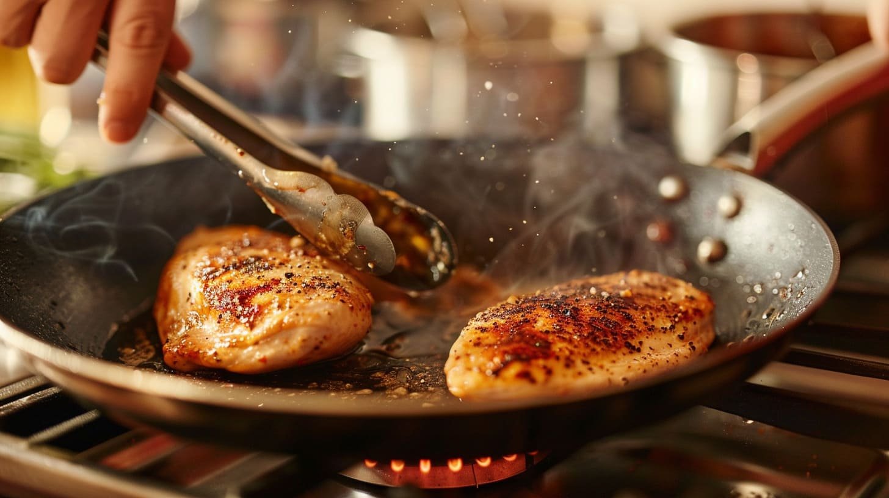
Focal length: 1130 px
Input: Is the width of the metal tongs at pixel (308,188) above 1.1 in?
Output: yes
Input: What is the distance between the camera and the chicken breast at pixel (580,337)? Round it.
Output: 21 in
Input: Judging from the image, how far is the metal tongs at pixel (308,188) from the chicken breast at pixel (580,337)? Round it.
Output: 6 in
